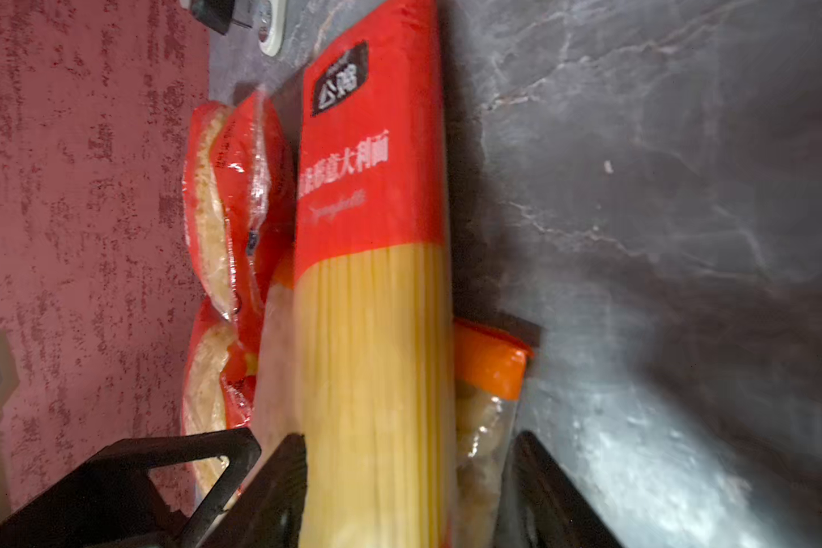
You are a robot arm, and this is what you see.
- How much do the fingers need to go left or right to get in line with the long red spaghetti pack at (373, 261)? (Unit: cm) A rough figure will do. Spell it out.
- One centimetre to the left
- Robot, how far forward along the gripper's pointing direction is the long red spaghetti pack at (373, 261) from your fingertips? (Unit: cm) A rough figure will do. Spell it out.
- Six centimetres
